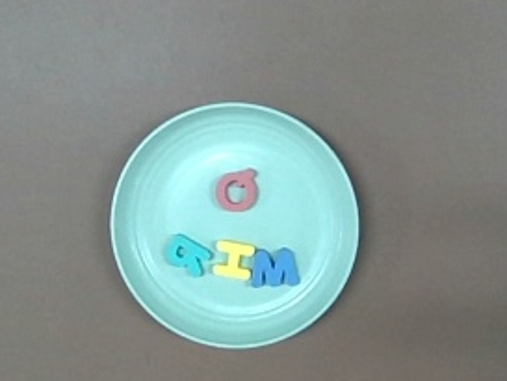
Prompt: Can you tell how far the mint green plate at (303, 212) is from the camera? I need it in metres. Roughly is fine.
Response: 0.59 metres.

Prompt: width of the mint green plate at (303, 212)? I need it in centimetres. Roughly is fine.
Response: 20 centimetres.

